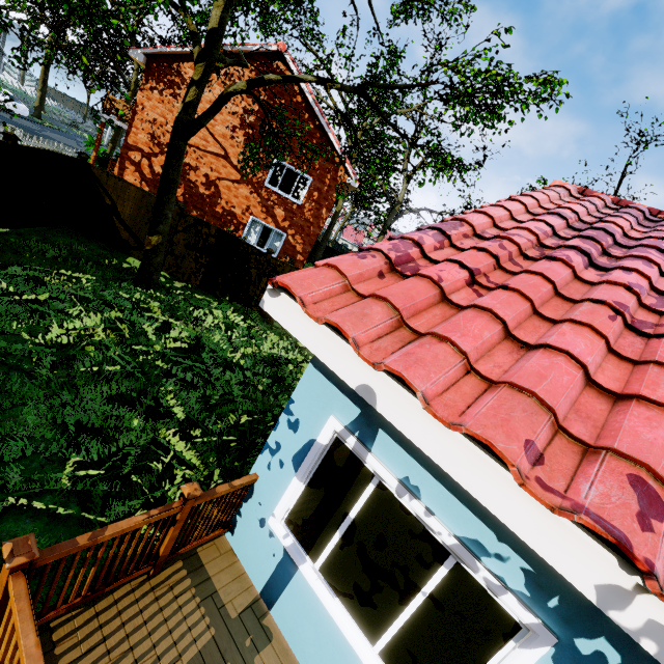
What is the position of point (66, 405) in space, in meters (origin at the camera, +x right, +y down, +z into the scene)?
(-4.03, 1.11, 5.04)

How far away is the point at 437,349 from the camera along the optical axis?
2102 millimetres

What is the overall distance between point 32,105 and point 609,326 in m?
58.1

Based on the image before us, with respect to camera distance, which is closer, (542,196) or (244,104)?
(542,196)

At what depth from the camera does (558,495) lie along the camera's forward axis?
1530mm

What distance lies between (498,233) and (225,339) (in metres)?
7.53

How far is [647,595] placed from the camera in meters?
1.32

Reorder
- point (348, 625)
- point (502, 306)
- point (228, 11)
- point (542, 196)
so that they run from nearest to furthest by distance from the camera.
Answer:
point (502, 306), point (348, 625), point (542, 196), point (228, 11)

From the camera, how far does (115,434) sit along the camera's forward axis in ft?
17.5

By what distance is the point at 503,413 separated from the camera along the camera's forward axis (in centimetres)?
176

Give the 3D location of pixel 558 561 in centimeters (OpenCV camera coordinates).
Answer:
(102, 103, 150)

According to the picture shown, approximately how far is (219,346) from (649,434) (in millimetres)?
8611

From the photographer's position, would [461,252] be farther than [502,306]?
Yes

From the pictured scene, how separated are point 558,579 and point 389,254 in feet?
8.39

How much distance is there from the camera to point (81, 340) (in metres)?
6.91

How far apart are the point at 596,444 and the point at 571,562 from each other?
23.8 inches

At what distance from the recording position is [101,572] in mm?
2607

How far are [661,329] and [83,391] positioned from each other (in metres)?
7.46

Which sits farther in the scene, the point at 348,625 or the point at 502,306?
the point at 348,625

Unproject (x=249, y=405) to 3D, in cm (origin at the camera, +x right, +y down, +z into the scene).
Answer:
(-197, 174, 792)

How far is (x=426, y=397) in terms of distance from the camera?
6.10 ft

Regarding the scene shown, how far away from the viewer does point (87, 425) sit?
16.6ft

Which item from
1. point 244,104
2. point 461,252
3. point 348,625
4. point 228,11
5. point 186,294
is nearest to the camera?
point 348,625
